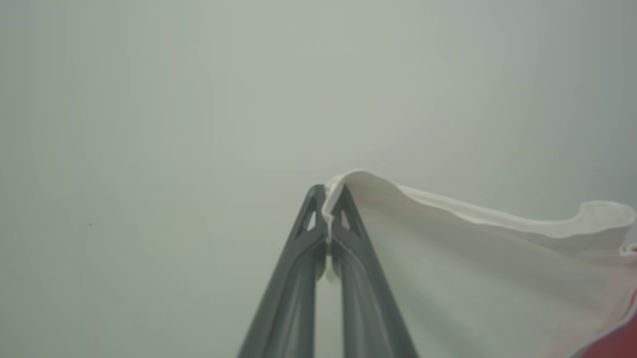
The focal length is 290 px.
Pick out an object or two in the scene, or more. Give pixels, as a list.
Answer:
- gripped white sleeve (479, 274)
- pale wall (142, 88)

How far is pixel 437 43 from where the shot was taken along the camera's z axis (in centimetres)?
46.5

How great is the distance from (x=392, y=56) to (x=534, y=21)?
266mm

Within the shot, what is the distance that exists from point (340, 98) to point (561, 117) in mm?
394

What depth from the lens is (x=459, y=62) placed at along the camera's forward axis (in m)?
0.468

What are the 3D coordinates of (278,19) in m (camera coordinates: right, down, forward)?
(-0.064, -0.255, 0.453)

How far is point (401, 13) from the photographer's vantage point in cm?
46.3

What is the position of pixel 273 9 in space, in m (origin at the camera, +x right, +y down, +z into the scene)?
(-0.072, -0.273, 0.453)

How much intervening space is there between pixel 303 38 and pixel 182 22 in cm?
18.9

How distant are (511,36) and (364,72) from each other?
270 mm

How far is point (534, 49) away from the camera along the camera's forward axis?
1.510 feet

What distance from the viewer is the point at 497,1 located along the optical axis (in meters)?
0.462

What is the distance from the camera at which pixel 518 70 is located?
464 mm

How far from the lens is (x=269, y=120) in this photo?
1.540 feet

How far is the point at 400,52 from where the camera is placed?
46.3 centimetres
